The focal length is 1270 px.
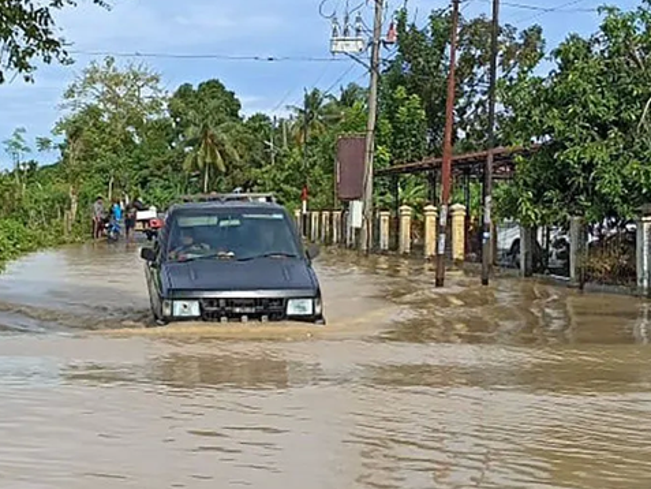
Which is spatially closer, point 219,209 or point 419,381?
point 419,381

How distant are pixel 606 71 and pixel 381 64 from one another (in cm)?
1875

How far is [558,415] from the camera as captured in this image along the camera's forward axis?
8.95 metres

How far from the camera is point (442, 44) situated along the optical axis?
52.5 meters

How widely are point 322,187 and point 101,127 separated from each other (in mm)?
18248

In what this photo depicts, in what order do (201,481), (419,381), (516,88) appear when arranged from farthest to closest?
(516,88), (419,381), (201,481)

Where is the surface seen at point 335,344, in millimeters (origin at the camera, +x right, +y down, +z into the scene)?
(100, 1047, 13230)

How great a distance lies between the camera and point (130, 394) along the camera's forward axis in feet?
31.7

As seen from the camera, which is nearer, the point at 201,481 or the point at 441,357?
the point at 201,481

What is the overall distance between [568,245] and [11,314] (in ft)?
45.0

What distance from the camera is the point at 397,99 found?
50338 millimetres

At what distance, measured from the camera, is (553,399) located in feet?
32.0

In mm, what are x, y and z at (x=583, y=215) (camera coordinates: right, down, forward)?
(5201, -592, 25408)

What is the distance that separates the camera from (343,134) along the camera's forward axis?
165 ft

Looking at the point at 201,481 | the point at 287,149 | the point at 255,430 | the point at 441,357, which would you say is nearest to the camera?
the point at 201,481

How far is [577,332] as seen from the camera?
52.4 ft

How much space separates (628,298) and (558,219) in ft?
12.3

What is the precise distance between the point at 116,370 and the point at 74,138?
6021 cm

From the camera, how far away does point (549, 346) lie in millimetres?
14100

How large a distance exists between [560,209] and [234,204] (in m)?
12.7

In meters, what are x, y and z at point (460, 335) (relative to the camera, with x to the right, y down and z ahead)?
(1.66, 1.12, 15.56)

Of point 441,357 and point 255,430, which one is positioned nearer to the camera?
point 255,430

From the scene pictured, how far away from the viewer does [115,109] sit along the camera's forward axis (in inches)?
3076
